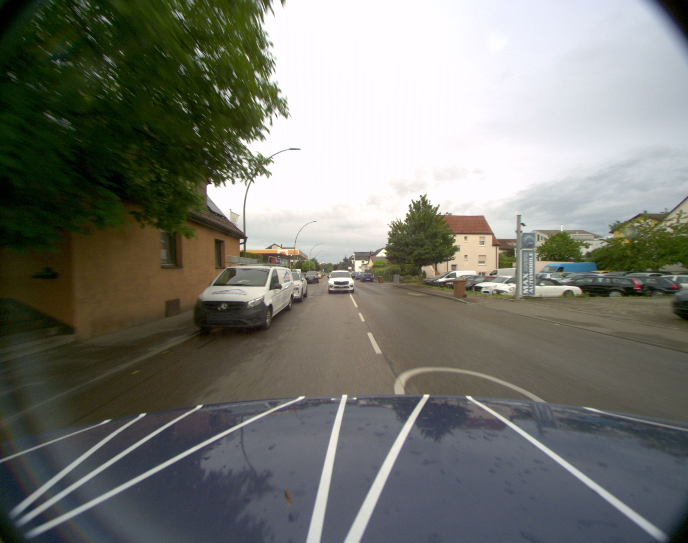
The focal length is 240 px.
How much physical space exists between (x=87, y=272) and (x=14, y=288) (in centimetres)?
120

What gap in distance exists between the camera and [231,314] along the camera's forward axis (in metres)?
5.93

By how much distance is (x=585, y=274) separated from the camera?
2345 centimetres

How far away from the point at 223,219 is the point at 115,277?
9066 mm

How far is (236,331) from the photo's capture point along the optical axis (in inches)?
238

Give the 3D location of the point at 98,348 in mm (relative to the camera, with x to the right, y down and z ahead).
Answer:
(-5535, 1662, 5411)

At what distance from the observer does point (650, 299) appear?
13.3m

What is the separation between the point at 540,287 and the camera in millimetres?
13792

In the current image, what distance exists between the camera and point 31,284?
5.02 meters

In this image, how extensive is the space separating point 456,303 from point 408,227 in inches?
527

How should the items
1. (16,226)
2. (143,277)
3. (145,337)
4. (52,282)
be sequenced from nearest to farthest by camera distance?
(16,226) → (52,282) → (145,337) → (143,277)

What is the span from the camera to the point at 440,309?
10.8 metres

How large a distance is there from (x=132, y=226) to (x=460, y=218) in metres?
42.1

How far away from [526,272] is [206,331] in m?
15.0

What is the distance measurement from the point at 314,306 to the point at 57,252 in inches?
334

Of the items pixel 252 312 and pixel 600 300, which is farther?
pixel 600 300

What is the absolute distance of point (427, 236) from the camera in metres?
22.9

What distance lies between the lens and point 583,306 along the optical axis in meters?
11.3

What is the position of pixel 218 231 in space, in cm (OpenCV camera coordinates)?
(-607, -204, 1153)

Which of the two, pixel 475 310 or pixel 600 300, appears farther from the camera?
pixel 600 300

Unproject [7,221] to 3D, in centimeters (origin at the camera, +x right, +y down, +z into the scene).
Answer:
(-494, -77, 353)

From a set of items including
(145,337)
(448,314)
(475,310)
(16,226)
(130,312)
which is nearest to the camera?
(16,226)

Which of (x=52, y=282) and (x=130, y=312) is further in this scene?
(x=130, y=312)
